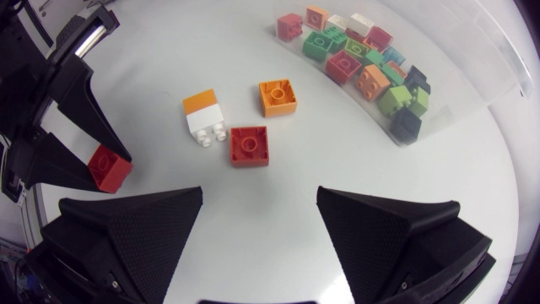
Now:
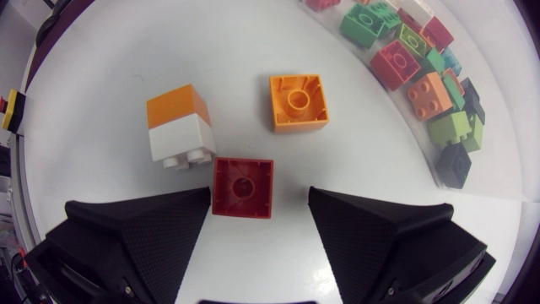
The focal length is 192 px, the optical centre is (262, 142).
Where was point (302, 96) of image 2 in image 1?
[280, 92]
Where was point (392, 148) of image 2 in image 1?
[350, 122]
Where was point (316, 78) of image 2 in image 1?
[287, 80]
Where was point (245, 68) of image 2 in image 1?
[243, 83]
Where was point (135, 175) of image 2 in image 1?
[166, 156]
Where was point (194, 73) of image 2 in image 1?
[208, 87]
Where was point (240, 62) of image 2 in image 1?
[239, 79]
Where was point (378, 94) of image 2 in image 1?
[335, 90]
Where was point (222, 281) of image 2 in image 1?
[236, 230]
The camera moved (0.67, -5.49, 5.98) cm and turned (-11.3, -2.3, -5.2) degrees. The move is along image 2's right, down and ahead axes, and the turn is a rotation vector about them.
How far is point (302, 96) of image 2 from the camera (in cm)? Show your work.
Same point in image 1: (280, 92)
Lens distortion: small
With the camera's turn undone = (280, 92) rotated by (11.3, 2.3, 5.2) degrees = (296, 51)
Disparity in y = 51 − 96 = -45 px
Pixels from centre = 51 − 142 = -91 px
Depth = (focal length × move down − pixels from centre × move ahead) ÷ disparity = (192 × (-5.49) − (-91) × 5.98) ÷ (-45) = (-1054.08 − (-544.18)) ÷ (-45) = -509.9 ÷ (-45) = 11.3 cm
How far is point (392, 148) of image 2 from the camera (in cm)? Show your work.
Same point in image 1: (350, 122)
Lens distortion: too large to triangulate
Estimated depth ≈ 12.4 cm
